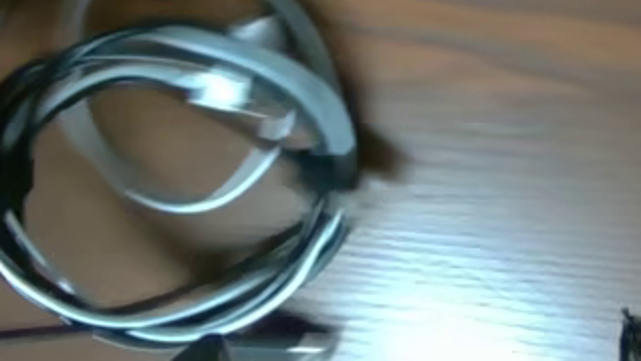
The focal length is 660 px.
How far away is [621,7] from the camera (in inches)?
7.34

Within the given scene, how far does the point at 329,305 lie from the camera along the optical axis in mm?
250

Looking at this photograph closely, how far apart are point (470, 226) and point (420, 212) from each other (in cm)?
1.8

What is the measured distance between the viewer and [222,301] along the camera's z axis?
25.2 centimetres

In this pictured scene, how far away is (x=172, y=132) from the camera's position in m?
0.254

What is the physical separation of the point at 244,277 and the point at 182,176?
45 mm

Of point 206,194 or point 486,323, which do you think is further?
point 206,194

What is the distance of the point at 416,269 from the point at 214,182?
0.082 metres

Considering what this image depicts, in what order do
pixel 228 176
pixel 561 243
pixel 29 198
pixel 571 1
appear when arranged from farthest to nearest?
pixel 29 198 > pixel 228 176 > pixel 561 243 > pixel 571 1

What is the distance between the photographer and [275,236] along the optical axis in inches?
9.85

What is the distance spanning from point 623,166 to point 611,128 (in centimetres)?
1.3

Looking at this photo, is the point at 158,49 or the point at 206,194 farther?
the point at 206,194

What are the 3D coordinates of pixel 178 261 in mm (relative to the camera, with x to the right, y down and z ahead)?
(-55, 32, 268)

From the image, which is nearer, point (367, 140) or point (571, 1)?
point (571, 1)

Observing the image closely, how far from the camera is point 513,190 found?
0.213 m

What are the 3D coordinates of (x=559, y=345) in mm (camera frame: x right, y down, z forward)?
(83, 58, 221)

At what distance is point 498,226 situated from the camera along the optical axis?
0.218 m

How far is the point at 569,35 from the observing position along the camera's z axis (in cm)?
19.4

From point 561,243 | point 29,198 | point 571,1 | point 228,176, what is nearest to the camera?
point 571,1

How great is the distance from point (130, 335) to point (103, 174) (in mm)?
63

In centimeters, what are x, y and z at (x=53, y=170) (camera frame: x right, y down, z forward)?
(-10.6, -0.4, 27.9)

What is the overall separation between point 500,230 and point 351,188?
54mm

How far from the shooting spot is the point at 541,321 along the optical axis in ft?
0.725
